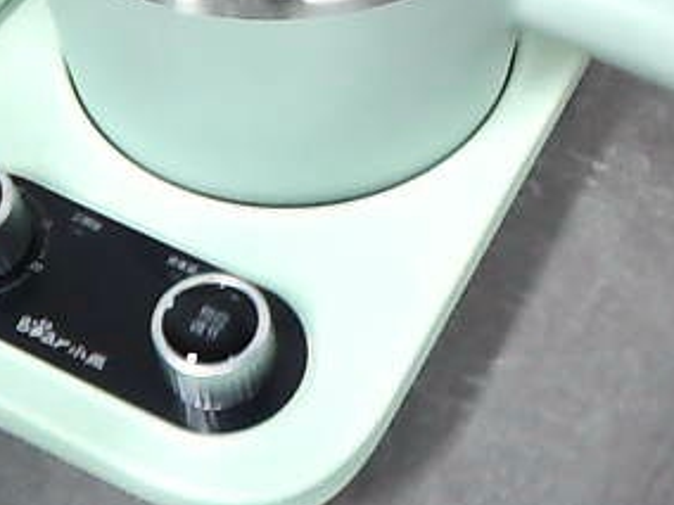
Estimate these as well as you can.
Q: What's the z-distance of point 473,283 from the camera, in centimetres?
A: 38.3 centimetres or so.
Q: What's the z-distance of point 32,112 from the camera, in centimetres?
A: 35.6 centimetres or so.
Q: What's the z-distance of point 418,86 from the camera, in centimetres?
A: 30.4 centimetres or so.
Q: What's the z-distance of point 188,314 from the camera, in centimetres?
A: 29.1 centimetres or so.
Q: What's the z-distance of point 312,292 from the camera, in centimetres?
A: 31.7 centimetres or so.
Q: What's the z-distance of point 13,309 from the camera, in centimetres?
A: 31.3 centimetres or so.
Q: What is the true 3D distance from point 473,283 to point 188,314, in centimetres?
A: My estimate is 12.8 centimetres.
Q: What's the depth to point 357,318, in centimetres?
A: The depth is 31.2 centimetres.
